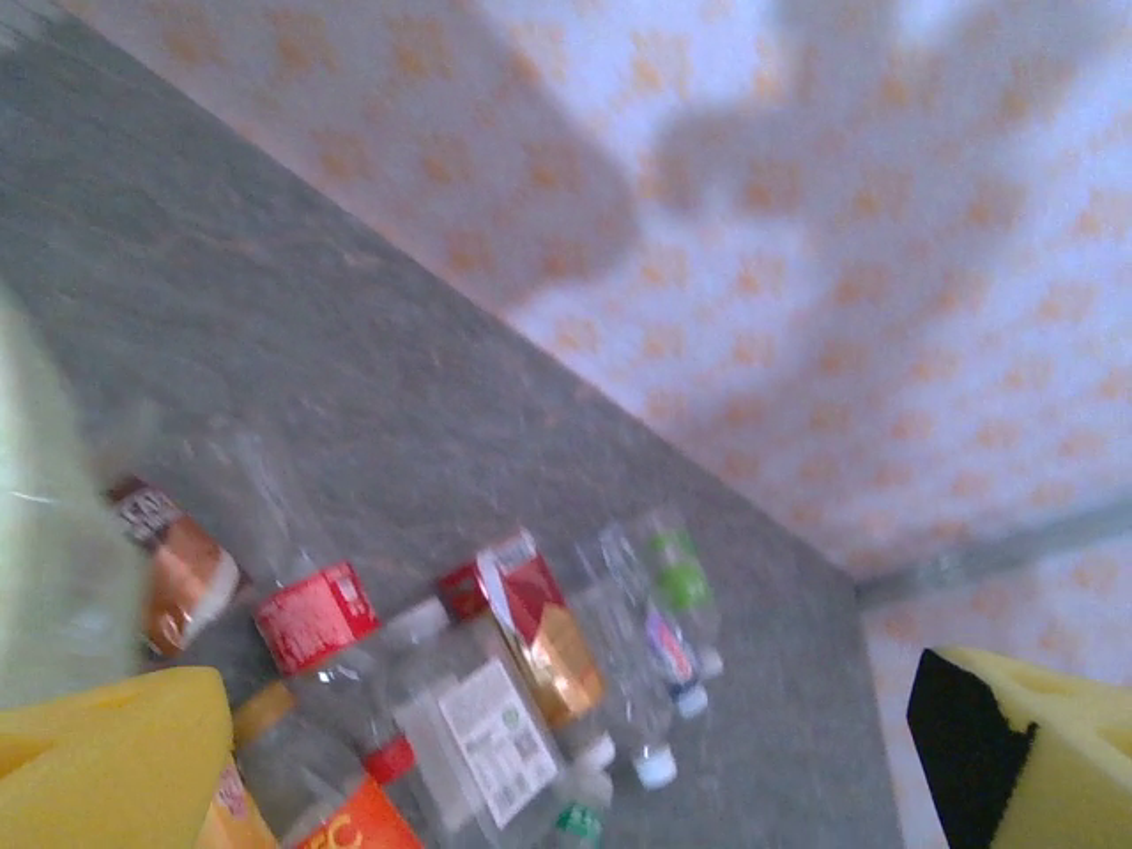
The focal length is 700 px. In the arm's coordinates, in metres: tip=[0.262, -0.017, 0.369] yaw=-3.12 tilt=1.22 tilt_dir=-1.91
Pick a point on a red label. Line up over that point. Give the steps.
Red label: at (315, 618)
Where the gripper would land: below the picture
Error right in the picture ≈ 0.091 m
Error up in the picture ≈ 0.114 m
Picture right, in the arm's axes = (cos(yaw), sin(yaw)) = (cos(-3.12), sin(-3.12)) = (-1.000, -0.022)
Picture up, in the arm's axes = (-sin(yaw), cos(yaw)) = (0.022, -1.000)
Move = error right × picture right + error up × picture up = 0.091 × (-1.000, -0.022) + 0.114 × (0.022, -1.000) = (-0.088, -0.116) m
New position = tip + move = (0.262, -0.017) + (-0.088, -0.116) = (0.174, -0.133) m
Distance to move = √((-0.088)² + (-0.116)²) = 0.146 m
Lined up before moving (within 0.02 m)? 0.146 ≥ 0.02, so no
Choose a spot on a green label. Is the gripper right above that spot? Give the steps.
Green label: at (579, 821)
Where the gripper would land: below the picture
Error right in the picture ≈ 0.306 m
Error up in the picture ≈ 0.028 m
Picture right, in the arm's axes = (cos(yaw), sin(yaw)) = (cos(-3.12), sin(-3.12)) = (-1.000, -0.022)
Picture up, in the arm's axes = (-sin(yaw), cos(yaw)) = (0.022, -1.000)
Move = error right × picture right + error up × picture up = 0.306 × (-1.000, -0.022) + 0.028 × (0.022, -1.000) = (-0.305, -0.035) m
New position = tip + move = (0.262, -0.017) + (-0.305, -0.035) = (-0.043, -0.052) m
Distance to move = √((-0.305)² + (-0.035)²) = 0.307 m
Lined up (within 0.02 m)? 0.307 ≥ 0.02, so no
